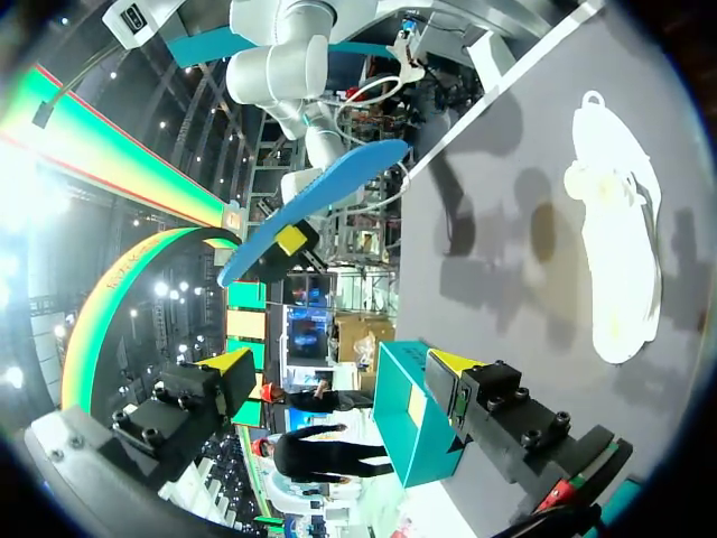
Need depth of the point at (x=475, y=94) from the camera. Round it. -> 1.19 m
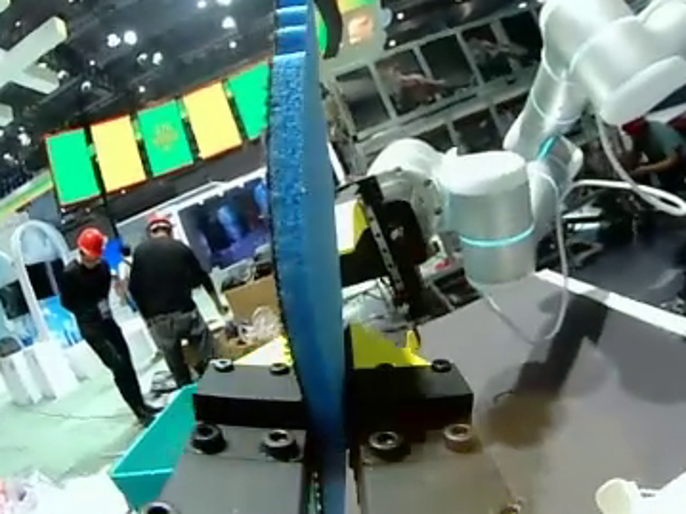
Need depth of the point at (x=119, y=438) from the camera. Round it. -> 2.85 m
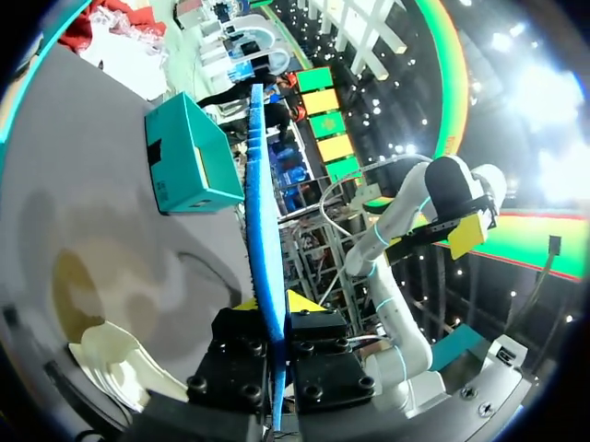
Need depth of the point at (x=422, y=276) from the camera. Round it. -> 4.83 m
